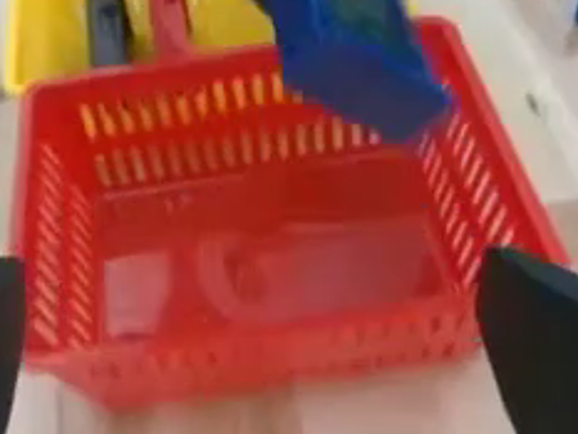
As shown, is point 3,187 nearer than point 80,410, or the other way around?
point 80,410

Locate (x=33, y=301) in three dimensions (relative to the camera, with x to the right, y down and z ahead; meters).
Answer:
(-0.075, 0.025, 0.232)

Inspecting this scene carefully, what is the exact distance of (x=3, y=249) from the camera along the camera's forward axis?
1.002 ft

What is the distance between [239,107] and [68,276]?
8.7 cm

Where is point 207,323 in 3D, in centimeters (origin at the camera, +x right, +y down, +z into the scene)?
(-2.9, 3.6, 27.9)

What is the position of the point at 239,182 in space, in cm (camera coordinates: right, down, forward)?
(-2.0, -1.4, 31.5)

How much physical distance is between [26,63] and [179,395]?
5.44 inches

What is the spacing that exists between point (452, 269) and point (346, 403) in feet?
0.199

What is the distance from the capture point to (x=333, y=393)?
0.867 feet

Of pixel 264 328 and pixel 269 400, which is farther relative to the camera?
pixel 269 400

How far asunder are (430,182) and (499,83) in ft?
0.236

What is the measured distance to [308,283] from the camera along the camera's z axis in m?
0.288

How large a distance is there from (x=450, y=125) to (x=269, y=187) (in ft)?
0.240

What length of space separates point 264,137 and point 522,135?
0.103m

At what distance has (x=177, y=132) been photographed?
0.298 metres

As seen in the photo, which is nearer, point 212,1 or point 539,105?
point 539,105

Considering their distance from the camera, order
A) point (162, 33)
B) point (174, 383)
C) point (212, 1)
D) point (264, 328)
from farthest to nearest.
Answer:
1. point (212, 1)
2. point (162, 33)
3. point (174, 383)
4. point (264, 328)

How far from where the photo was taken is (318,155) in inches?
12.46

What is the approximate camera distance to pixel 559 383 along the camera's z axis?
0.093 meters

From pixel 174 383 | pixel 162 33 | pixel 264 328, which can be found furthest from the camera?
pixel 162 33

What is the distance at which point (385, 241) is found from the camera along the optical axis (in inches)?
11.72

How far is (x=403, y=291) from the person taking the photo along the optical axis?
0.284 meters

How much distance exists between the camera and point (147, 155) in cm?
30.3
